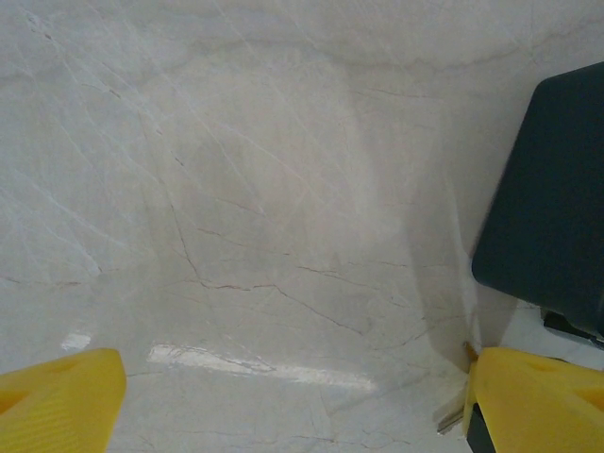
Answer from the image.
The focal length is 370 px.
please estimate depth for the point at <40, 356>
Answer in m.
0.173
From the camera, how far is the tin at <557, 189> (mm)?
173
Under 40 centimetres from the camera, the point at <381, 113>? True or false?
true
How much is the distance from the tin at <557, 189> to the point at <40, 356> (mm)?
256
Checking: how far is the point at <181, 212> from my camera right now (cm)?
17.6
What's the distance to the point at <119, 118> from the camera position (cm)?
16.4
